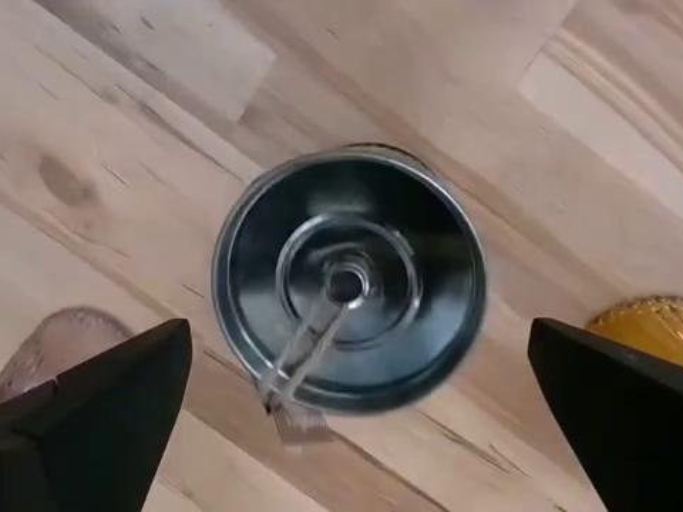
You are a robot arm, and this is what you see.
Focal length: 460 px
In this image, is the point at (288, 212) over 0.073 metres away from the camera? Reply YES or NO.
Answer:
YES
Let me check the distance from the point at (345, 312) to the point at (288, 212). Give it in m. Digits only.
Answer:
0.03
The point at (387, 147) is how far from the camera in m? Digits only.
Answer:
0.20
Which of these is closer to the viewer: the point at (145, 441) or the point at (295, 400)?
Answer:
point at (145, 441)
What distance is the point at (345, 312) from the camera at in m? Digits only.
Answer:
0.12
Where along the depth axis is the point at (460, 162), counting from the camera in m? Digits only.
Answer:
0.20
